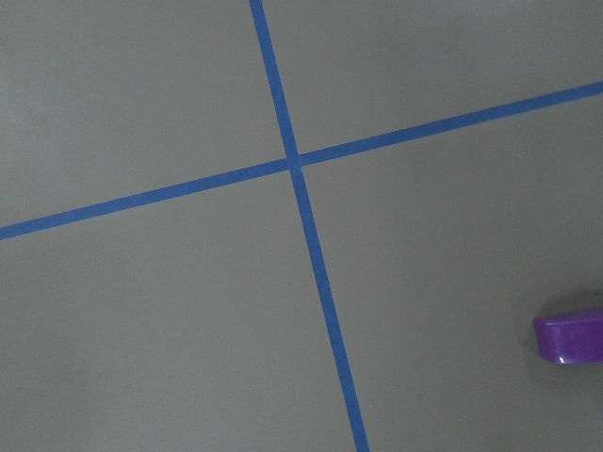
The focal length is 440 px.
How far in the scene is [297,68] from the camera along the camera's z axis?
0.358 meters

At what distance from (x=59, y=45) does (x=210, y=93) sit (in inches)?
5.30

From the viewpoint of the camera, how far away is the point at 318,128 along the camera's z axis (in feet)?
1.164

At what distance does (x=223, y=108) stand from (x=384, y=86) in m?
0.132

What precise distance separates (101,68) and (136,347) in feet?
0.756

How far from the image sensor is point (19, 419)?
0.350 metres

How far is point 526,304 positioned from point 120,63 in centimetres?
38.1

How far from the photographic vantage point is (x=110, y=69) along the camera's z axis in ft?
1.188

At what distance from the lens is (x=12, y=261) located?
1.169 feet

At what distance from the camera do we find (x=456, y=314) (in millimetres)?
344

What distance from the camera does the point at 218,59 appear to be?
1.180 feet

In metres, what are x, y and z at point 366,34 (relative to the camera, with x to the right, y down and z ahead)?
(0.053, -0.159, 0.357)

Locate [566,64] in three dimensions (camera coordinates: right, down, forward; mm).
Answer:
(213, -132, 351)

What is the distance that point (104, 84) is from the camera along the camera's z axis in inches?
14.23

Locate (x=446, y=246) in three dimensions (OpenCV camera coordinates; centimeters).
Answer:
(11.4, 1.4, 34.7)

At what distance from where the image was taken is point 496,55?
0.353 metres

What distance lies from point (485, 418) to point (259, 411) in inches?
6.93

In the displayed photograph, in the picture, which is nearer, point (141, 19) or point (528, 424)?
point (528, 424)

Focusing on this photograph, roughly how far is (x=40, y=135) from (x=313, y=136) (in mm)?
225
